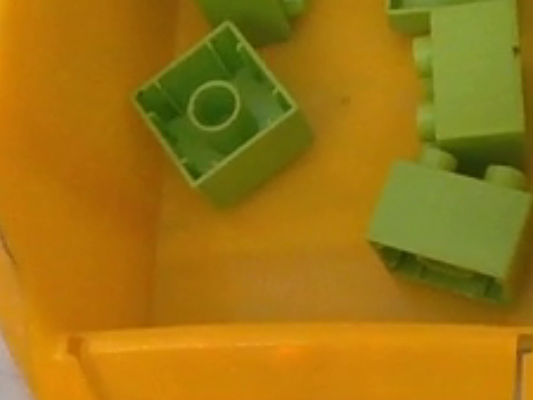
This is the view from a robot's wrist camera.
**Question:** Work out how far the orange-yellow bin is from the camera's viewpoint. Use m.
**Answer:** 0.200 meters

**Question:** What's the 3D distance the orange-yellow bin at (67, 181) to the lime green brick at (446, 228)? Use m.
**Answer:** 0.082 meters

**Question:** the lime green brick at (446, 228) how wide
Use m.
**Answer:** 0.032 meters

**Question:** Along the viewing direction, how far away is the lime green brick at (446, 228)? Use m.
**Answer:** 0.193 meters

